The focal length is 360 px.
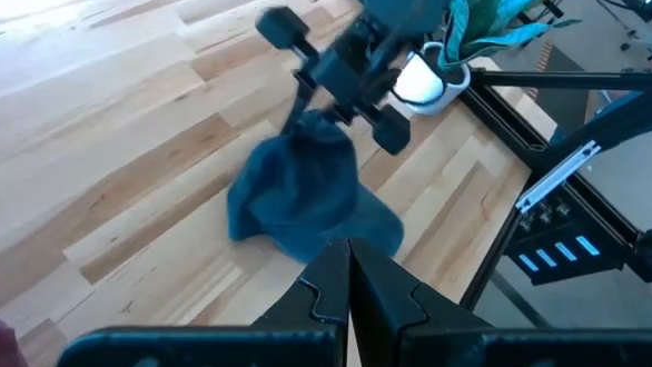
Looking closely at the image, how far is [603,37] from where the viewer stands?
2865 millimetres

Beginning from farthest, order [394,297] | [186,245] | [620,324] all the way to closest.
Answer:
[620,324] > [186,245] > [394,297]

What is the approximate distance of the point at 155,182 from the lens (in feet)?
1.306

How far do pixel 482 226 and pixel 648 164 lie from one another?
2475mm

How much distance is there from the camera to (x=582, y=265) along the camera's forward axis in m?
0.694

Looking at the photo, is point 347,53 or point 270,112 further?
point 270,112

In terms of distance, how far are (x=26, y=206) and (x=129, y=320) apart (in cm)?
15.1

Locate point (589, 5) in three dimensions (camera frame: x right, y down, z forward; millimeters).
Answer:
(2039, -1384, 2833)

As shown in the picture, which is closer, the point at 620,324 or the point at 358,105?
the point at 358,105

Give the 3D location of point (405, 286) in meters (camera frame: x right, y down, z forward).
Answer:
(0.016, 0.021, 0.073)

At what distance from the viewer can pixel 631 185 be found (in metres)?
2.139

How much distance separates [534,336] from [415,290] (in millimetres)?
36

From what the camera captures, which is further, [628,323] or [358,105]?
[628,323]

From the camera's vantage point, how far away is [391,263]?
0.085m

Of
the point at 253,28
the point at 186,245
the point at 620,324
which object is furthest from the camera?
the point at 620,324

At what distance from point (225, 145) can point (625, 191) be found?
2.494 meters

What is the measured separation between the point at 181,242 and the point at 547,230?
2.204 ft

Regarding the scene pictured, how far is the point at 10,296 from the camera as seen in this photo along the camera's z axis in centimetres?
30.6

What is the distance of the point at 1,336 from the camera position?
17.9 centimetres

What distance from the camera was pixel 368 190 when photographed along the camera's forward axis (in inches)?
19.79

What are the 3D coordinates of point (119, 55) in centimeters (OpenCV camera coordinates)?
(-26.0, -16.2, 45.0)

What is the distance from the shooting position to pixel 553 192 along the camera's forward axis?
65.7 cm

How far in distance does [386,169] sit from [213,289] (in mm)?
295
